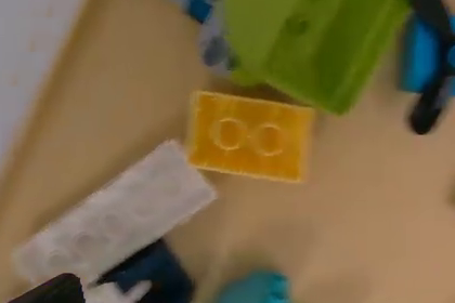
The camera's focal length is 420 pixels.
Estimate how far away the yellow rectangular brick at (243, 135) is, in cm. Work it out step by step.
True size ≈ 5.0 cm
Edge pixels: (189, 128), (309, 145)
Size in pixels = √((309 − 189)² + (145 − 128)²) = 121 px
Depth = focal length × true size ÷ size in pixels = 420 × 5.0 ÷ 121 = 17.4 cm
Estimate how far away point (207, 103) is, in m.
0.18
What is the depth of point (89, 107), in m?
0.20
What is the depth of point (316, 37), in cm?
17.7
